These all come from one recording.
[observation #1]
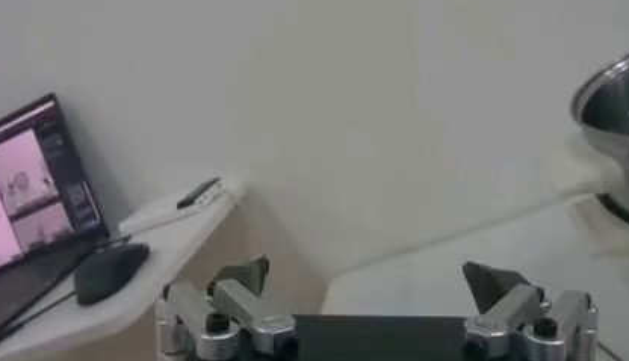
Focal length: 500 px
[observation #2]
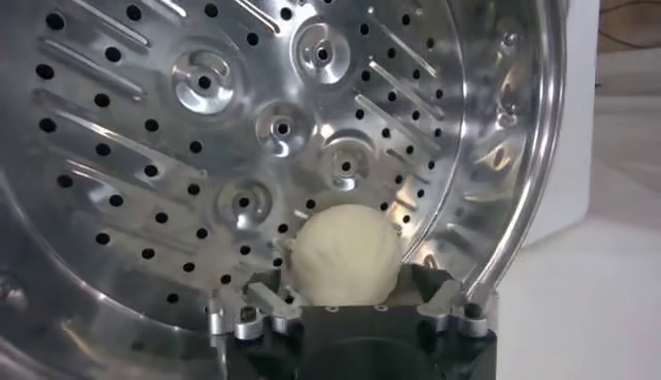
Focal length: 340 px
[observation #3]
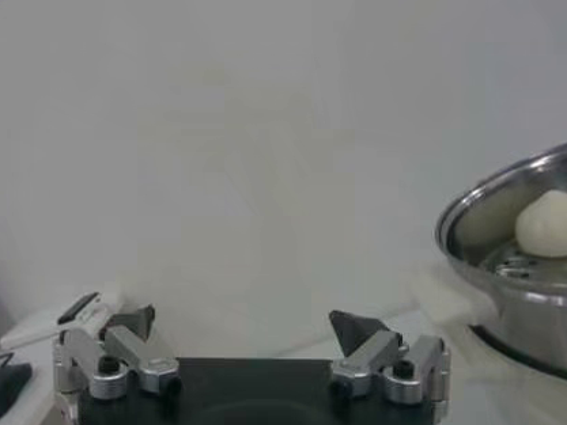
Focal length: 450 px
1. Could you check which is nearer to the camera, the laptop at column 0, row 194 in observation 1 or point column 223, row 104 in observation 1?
point column 223, row 104 in observation 1
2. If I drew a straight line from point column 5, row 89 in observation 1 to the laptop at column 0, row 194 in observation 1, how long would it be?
17.8 cm
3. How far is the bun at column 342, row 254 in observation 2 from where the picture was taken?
22.8 cm
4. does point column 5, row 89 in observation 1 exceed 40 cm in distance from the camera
yes
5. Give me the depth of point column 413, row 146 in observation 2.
25.2 cm
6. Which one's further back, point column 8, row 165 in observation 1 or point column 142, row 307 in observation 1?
point column 8, row 165 in observation 1
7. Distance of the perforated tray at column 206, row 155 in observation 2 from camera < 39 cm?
yes
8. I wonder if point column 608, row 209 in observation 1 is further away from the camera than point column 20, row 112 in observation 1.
no
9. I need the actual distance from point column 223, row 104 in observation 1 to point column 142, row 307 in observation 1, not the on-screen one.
34.7 cm
